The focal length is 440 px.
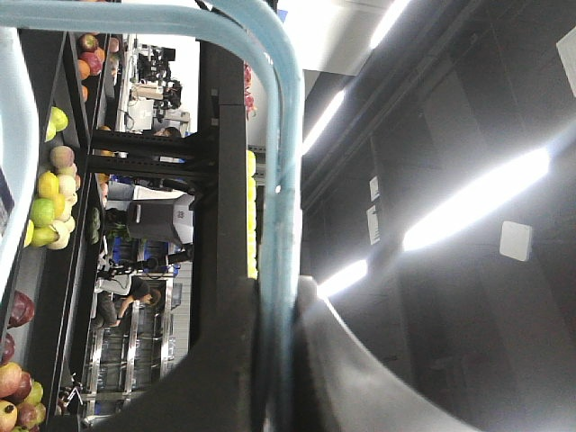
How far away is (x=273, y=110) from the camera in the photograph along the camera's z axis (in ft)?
0.387

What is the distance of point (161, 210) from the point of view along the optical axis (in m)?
2.872

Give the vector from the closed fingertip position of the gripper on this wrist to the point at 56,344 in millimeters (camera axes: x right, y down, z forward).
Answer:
(-729, 454, 1361)

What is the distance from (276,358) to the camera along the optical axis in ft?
0.304

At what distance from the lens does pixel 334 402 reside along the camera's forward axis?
0.068 m

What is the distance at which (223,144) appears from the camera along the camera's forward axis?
164.0 cm

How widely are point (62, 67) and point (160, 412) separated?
4.915 feet

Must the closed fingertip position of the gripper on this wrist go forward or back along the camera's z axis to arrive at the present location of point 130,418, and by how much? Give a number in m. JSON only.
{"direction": "back", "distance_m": 0.061}

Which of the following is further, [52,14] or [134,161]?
[134,161]

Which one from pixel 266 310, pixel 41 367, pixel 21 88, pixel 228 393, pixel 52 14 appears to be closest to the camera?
pixel 228 393

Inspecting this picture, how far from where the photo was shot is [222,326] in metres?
0.089

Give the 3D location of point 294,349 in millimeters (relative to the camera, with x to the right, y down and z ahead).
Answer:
(4, 36, 106)

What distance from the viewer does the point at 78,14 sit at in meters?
0.147

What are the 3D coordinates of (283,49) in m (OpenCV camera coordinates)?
(0.001, -0.036, 0.109)

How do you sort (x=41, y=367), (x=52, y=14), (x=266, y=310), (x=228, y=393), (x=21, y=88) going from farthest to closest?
(x=41, y=367) → (x=21, y=88) → (x=52, y=14) → (x=266, y=310) → (x=228, y=393)

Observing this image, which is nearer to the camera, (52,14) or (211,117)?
(52,14)

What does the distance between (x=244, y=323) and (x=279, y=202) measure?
0.095 feet

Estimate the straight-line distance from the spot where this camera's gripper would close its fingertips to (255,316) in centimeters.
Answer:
2.7

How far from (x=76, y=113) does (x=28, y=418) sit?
0.987 meters

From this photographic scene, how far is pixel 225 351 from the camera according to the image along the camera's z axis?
0.264 feet

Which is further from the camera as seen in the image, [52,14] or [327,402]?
[52,14]

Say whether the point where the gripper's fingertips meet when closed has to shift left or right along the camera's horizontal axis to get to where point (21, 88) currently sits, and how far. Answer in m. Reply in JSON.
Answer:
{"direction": "left", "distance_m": 0.127}

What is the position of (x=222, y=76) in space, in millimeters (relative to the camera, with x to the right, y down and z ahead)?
(-211, -466, 1722)

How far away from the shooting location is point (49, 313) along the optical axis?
1514 millimetres

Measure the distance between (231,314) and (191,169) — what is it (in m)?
1.899

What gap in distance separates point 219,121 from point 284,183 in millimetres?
1589
